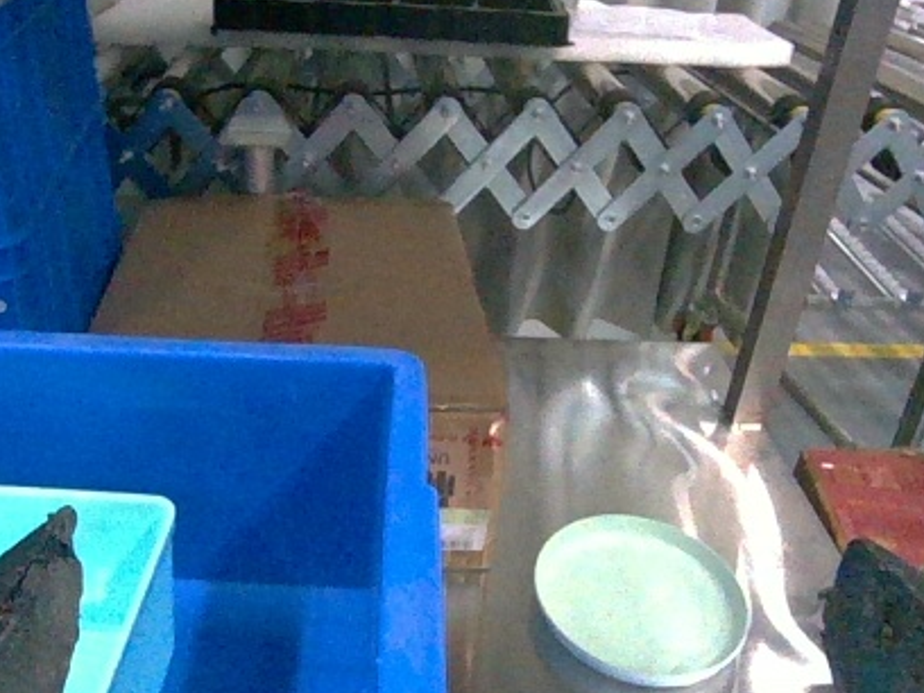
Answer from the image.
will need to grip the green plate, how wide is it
Something like 18.0cm.
